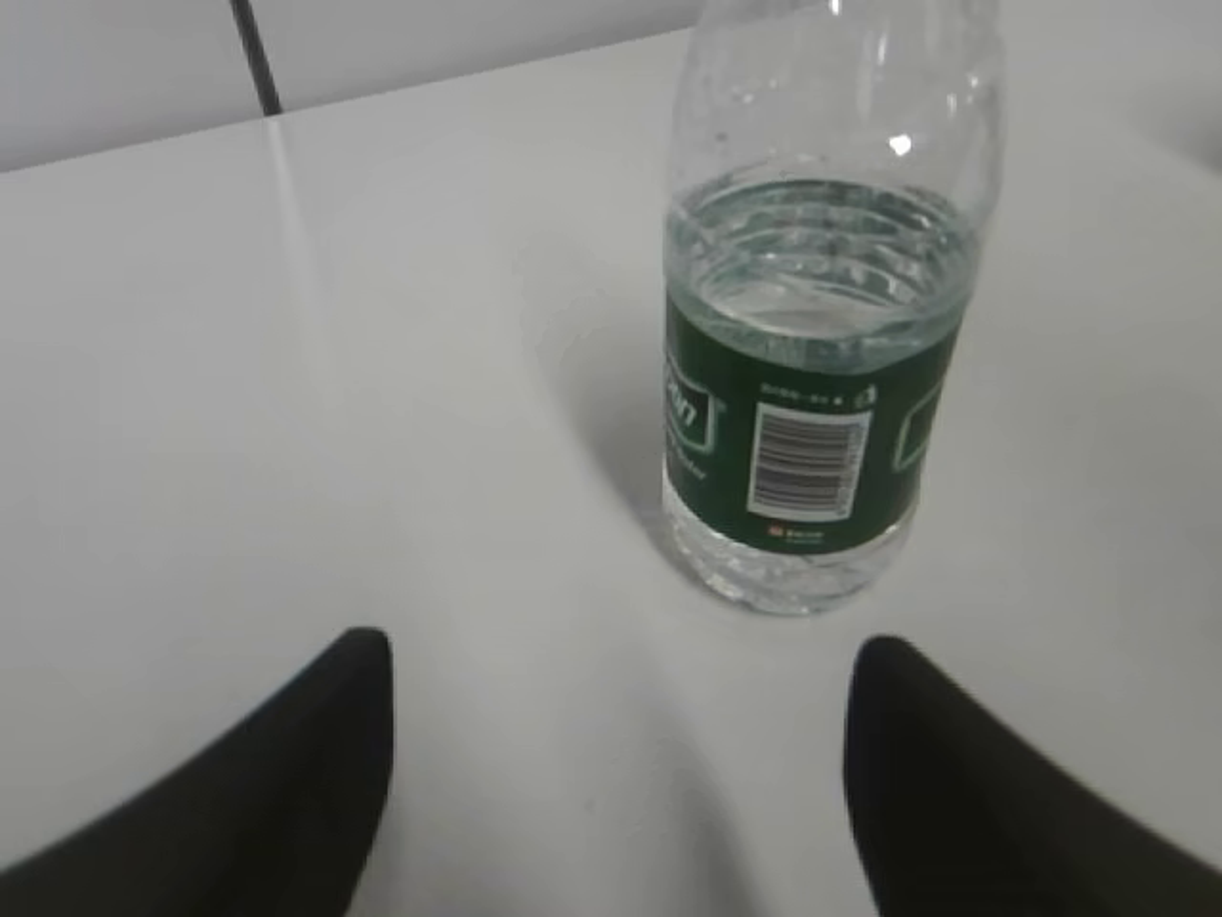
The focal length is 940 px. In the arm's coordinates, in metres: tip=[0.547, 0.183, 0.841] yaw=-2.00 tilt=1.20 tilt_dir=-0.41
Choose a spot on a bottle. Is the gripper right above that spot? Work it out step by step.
Bottle: at (820, 381)
Going straight down, the gripper lands at: (648, 913)
Gap right in the picture ≈ 0.034 m
Gap up in the picture ≈ 0.061 m
Picture right, in the arm's axes = (cos(yaw), sin(yaw)) = (cos(-2.00), sin(-2.00)) = (-0.416, -0.909)
Picture up, in the arm's axes = (-sin(yaw), cos(yaw)) = (0.909, -0.416)
Move = gap right × picture right + gap up × picture up = 0.034 × (-0.416, -0.909) + 0.061 × (0.909, -0.416) = (0.041, -0.056) m
Goal = tip + move = (0.547, 0.183) + (0.041, -0.056) = (0.588, 0.127) m
Distance to move = √(0.041² + (-0.056)²) = 0.069 m
Lined up (within 0.02 m)? 0.069 ≥ 0.02, so no
